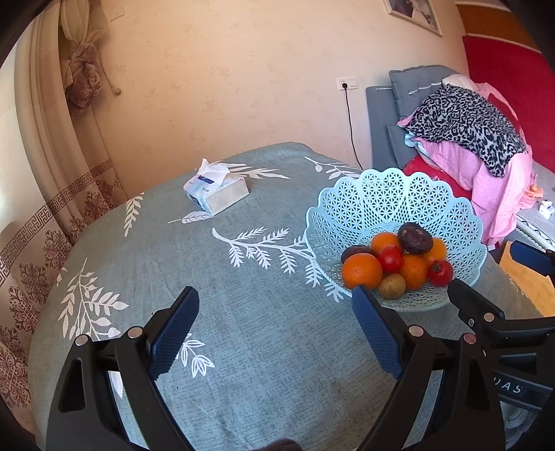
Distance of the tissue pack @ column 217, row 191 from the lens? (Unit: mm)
379 millimetres
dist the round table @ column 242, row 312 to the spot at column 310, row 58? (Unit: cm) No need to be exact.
140 centimetres
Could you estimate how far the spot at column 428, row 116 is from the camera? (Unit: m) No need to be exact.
1.00 metres
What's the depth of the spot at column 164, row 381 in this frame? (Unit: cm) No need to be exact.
16 centimetres
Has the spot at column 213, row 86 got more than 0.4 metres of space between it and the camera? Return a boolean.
true
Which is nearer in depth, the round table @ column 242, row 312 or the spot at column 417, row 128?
the round table @ column 242, row 312
